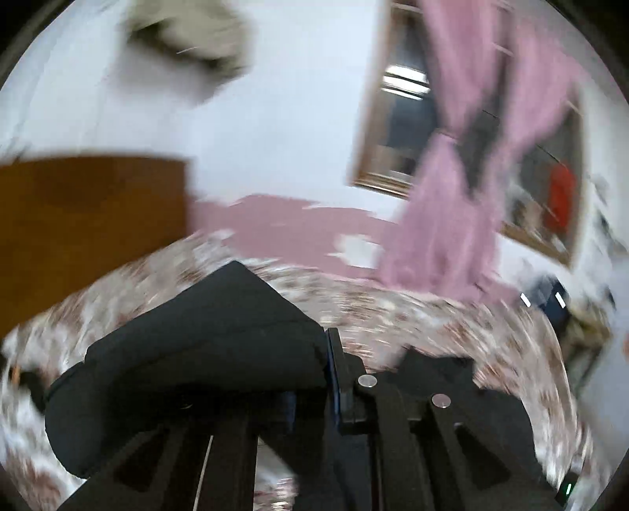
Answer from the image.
greater camera distance (the point at <280, 160>, the point at <139, 305>): The point at <280, 160>.
greater camera distance (the point at <486, 368>, the point at <282, 177>): The point at <282, 177>.
lens-to-point at <325, 247> distance: 121.2 centimeters.
the point at <387, 282> distance to camera: 118.6 centimeters.
the point at <470, 229> depth: 102.4 centimeters.
distance between the point at <282, 177> and the point at <470, 229>: 99.2 centimeters.
